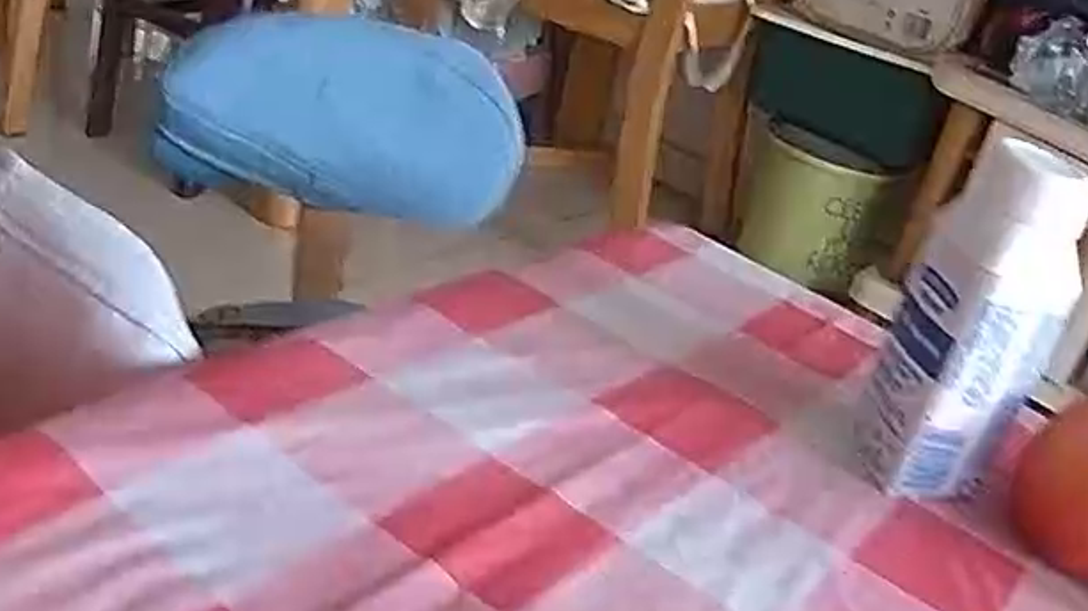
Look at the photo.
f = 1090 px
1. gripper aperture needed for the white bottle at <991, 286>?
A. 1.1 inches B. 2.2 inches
B.
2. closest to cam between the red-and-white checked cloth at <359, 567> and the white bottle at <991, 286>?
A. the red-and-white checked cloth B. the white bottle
A.
